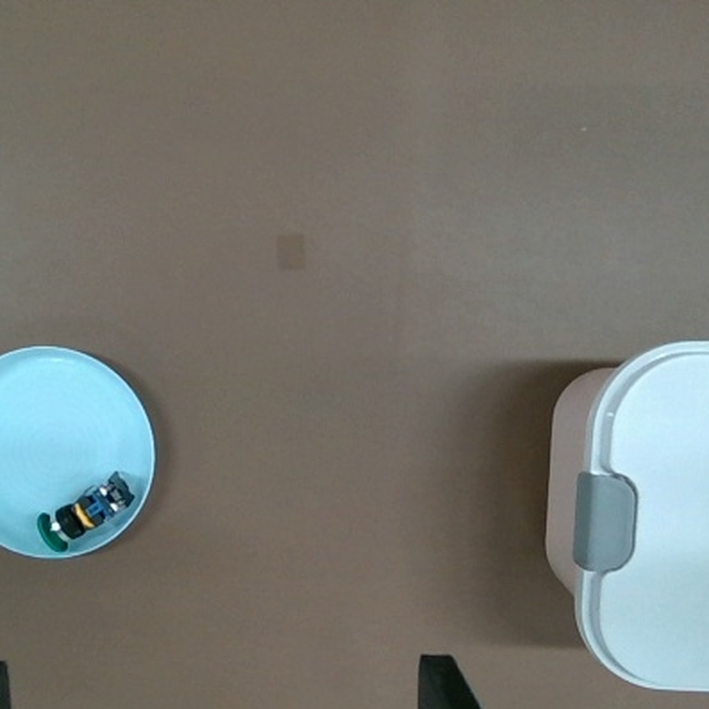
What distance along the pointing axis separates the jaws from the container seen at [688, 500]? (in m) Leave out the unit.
0.285
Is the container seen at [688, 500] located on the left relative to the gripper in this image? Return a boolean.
False
